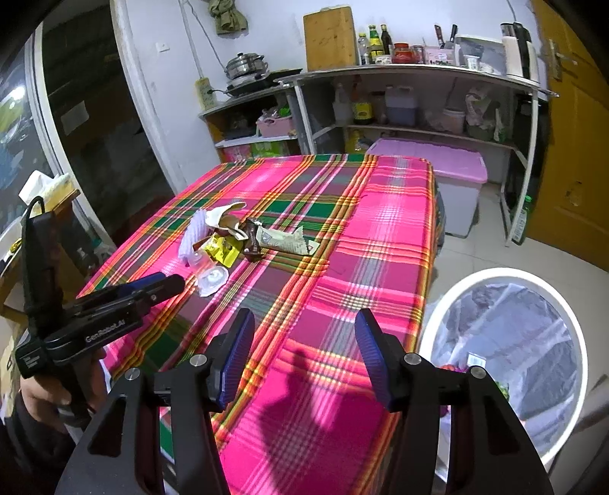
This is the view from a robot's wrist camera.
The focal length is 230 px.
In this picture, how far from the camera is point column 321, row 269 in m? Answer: About 0.246 m
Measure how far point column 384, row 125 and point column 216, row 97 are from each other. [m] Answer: About 1.078 m
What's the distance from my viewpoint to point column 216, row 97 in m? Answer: About 1.211 m
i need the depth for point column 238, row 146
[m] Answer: About 1.338 m
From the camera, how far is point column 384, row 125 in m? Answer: About 1.031 m
